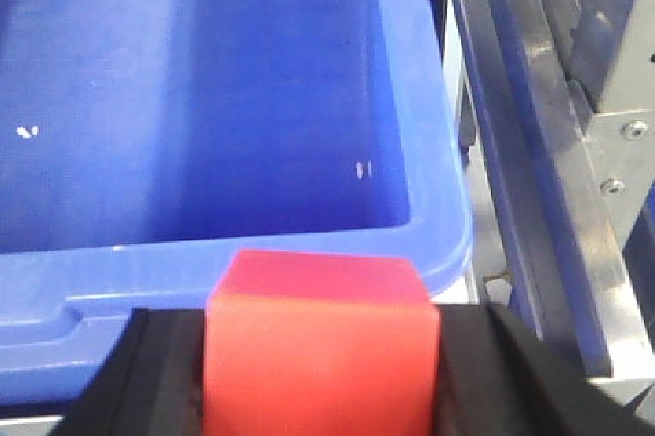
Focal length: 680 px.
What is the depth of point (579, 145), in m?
0.377
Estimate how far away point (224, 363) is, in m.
0.094
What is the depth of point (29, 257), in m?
0.199
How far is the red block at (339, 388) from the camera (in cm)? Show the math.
True span ~ 3.2 cm
Endpoints: (202, 384), (434, 391)
Span in pixels = sqrt((434 - 202)**2 + (391 - 384)**2) = 232 px
Depth = focal length * true span / span in pixels = 680 * 3.2 / 232 = 9.4 cm
